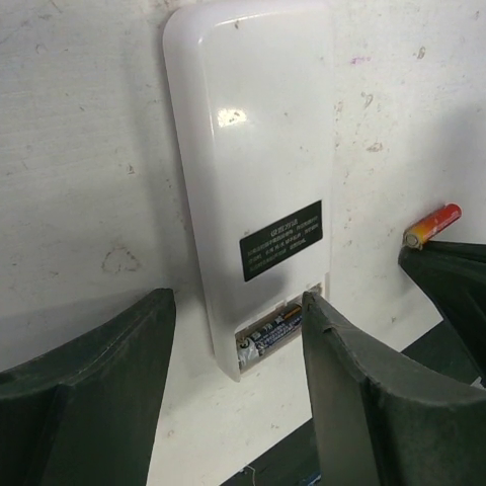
Starting at the gripper's fingertips, how far do you go along each camera axis (x right, y down, z forward) to get to the battery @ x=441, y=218? Answer in m as x, y, z.
(0.113, -0.034, 0.096)
Give the coordinates of the small black sticker relative to where the fingertips meet when the gripper is closed, in m, camera axes x right, y down, z forward.
(0.020, -0.022, 0.005)
